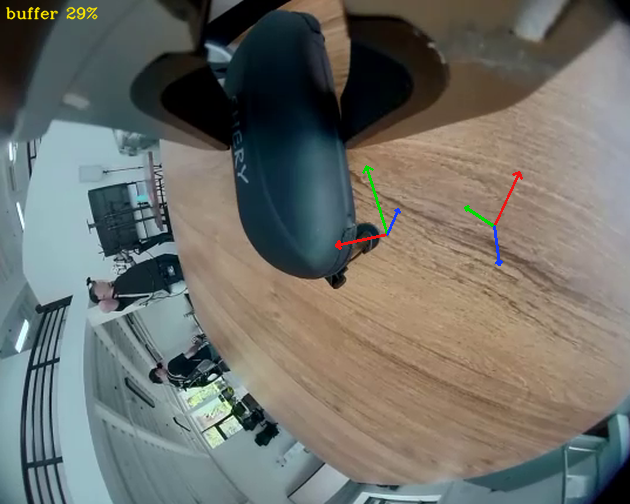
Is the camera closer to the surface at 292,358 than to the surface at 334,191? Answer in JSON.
{"answer": false}
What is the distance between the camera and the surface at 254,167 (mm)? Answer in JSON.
{"answer_mm": 90}
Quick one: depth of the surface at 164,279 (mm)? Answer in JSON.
{"answer_mm": 1367}
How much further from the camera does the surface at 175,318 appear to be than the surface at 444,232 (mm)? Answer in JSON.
{"answer_mm": 3327}
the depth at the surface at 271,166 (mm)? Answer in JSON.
{"answer_mm": 89}
